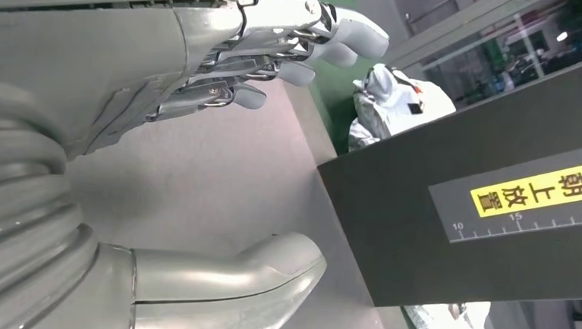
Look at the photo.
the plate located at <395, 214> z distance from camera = 29.6 centimetres
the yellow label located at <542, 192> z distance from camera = 22.6 centimetres
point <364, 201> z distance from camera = 31.1 centimetres
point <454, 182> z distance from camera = 25.9 centimetres
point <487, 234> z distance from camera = 25.4 centimetres
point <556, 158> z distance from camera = 21.7 centimetres
